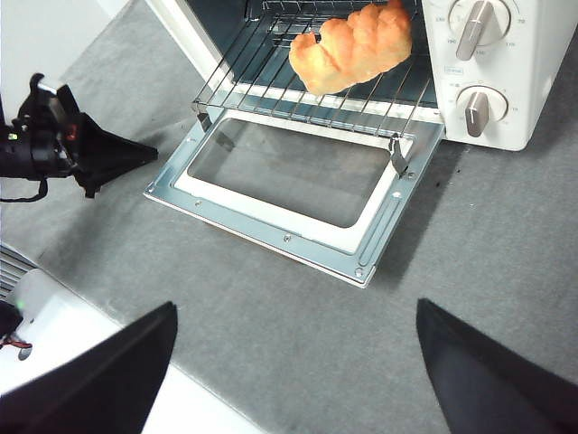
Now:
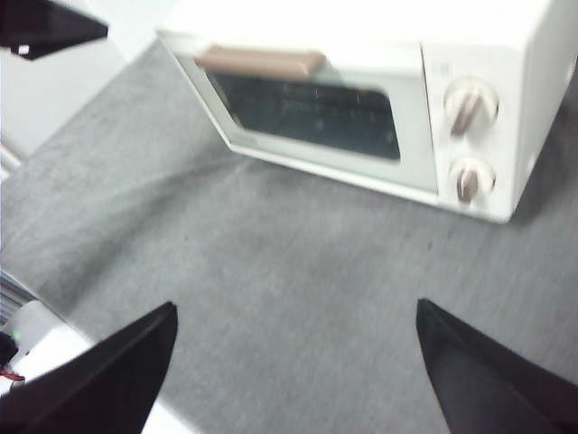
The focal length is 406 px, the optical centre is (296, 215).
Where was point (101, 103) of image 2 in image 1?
[85, 63]
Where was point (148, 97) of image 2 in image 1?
[133, 52]
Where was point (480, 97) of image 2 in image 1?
[490, 3]
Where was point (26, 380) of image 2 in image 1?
[32, 347]
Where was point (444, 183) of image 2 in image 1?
[452, 113]
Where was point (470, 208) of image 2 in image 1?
[480, 138]
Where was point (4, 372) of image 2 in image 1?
[11, 340]
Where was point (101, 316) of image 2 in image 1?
[102, 279]
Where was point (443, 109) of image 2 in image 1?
[448, 22]
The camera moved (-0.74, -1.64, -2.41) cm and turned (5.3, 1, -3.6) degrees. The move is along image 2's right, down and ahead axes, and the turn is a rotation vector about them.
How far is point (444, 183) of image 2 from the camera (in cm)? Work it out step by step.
Same point in image 1: (452, 113)
Lens distortion: small
With the camera's turn undone = (452, 113) rotated by (-5.3, -1, 3.6) degrees = (446, 162)
Shift in y = 162 − 183 = -21 px
Pixels from centre = 162 − 215 = -53 px
Depth = (focal length × move down − pixels from centre × move ahead) ÷ shift = (406 × (-1.64) − (-53) × (-2.41)) ÷ (-21) = (-665.84 − 127.73) ÷ (-21) = -793.57 ÷ (-21) = 37.8 cm
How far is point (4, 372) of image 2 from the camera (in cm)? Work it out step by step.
Same point in image 1: (11, 340)
Lens distortion: small
With the camera's turn undone = (11, 340) rotated by (-5.3, -1, 3.6) degrees = (-18, 365)
Shift in x = -18 − 4 = -22 px
Pixels from centre = -18 − 296 = -314 px
Depth = (focal length × move right − pixels from centre × move ahead) ÷ shift = (406 × (-0.74) − (-314) × (-2.41)) ÷ (-22) = (-300.44 − 756.74) ÷ (-22) = -1057.18 ÷ (-22) = 48.1 cm
